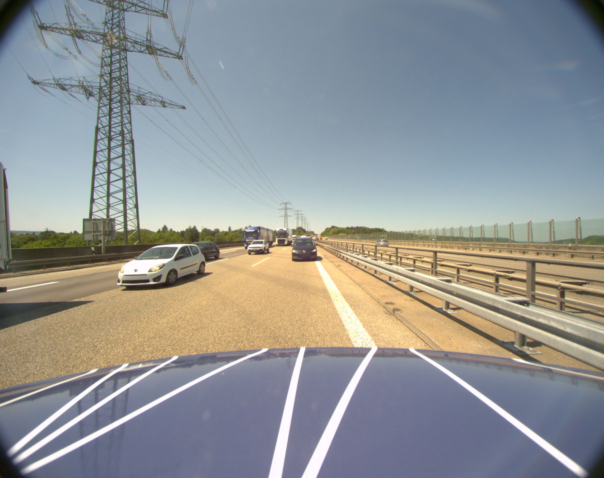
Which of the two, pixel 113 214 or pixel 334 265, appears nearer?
pixel 334 265

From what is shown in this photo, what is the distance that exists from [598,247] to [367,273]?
23.1m

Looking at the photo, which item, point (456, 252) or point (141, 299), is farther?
point (456, 252)

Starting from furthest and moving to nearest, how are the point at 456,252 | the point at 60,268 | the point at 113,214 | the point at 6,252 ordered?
1. the point at 113,214
2. the point at 456,252
3. the point at 60,268
4. the point at 6,252

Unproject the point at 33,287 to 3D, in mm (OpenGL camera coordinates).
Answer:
(-11156, -1901, -8770)

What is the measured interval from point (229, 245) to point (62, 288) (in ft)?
114

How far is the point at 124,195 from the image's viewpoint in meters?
44.3

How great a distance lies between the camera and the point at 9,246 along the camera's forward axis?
532cm

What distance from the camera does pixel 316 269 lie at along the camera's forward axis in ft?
36.4

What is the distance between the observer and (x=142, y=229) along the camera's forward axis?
5008cm

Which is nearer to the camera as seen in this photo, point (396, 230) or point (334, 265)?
point (334, 265)

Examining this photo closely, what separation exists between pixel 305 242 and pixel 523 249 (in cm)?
2388

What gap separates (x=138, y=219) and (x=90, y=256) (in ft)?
134

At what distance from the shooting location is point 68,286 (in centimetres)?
871

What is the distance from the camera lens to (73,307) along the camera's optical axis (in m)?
5.84

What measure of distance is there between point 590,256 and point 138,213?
71.0 meters

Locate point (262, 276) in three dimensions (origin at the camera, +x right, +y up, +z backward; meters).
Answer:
(-1.83, -1.59, -9.57)

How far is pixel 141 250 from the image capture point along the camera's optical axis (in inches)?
844

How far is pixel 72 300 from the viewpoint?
6.50 meters

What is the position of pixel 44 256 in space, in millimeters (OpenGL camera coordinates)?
(-16449, -987, -13468)

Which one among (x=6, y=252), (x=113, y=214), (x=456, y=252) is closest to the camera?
(x=6, y=252)

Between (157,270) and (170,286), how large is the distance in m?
0.82

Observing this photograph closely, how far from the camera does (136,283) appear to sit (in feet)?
22.5
